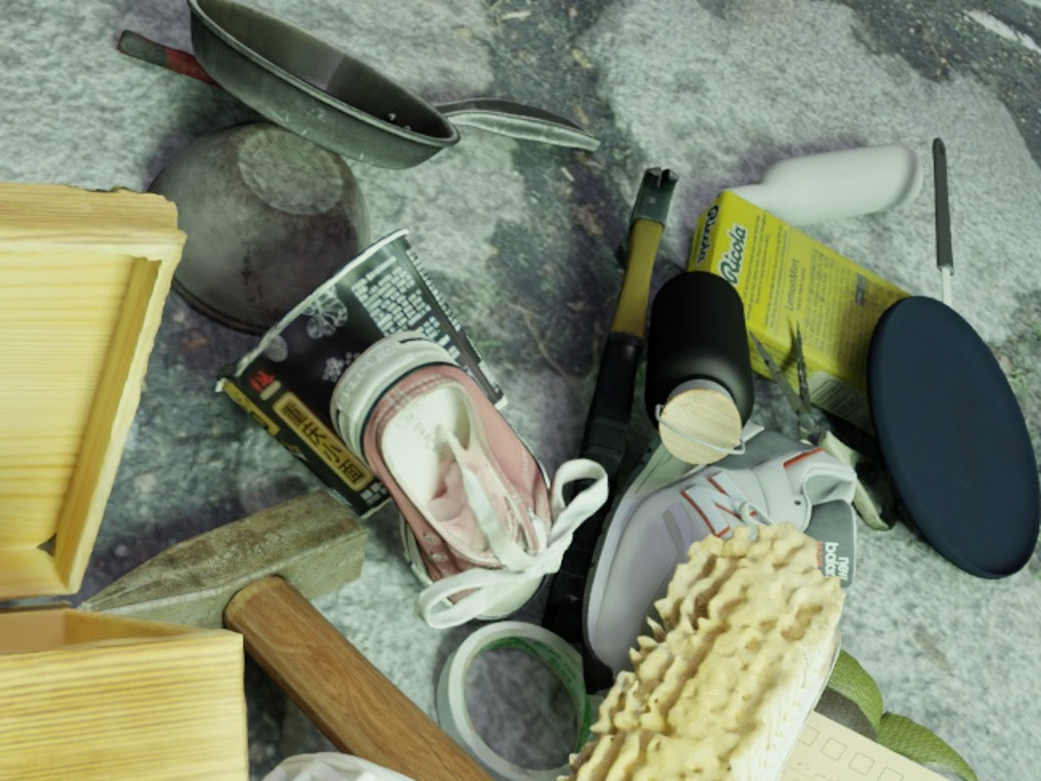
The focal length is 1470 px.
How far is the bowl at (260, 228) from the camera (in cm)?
88.2
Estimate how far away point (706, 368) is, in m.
0.836
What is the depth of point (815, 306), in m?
1.014
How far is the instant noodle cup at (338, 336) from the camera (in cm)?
79.8
